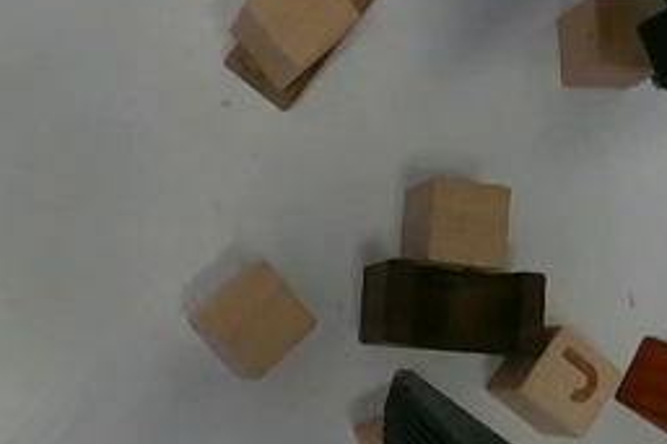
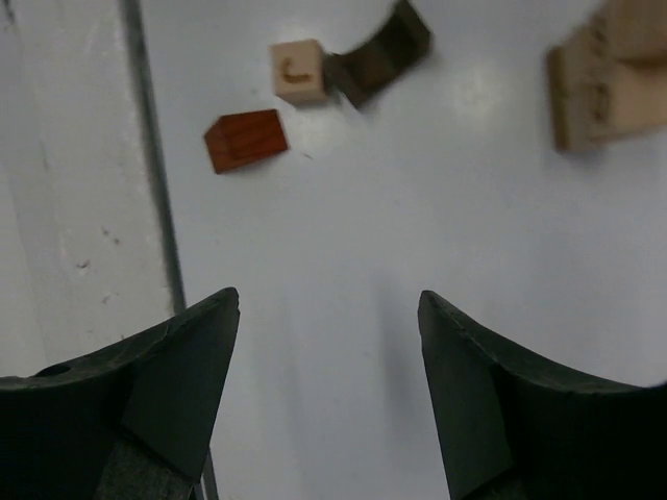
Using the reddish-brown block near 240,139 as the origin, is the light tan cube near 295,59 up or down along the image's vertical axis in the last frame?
up
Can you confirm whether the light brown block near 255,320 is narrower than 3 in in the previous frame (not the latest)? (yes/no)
yes
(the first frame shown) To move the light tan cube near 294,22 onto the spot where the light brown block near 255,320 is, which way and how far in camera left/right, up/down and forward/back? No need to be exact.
left: 1 in / down: 4 in / forward: 0 in
